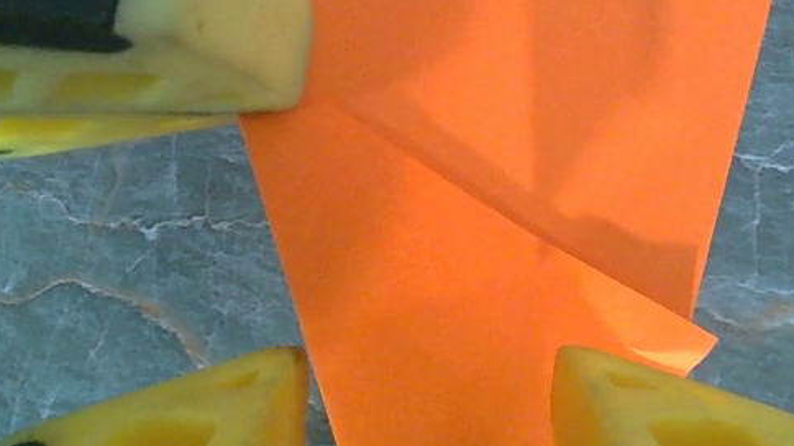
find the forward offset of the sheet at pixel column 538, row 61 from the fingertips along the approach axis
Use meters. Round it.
0.06 m
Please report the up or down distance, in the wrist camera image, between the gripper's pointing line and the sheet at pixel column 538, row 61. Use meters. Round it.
0.03 m up
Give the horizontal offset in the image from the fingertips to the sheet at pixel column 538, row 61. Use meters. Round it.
0.02 m right
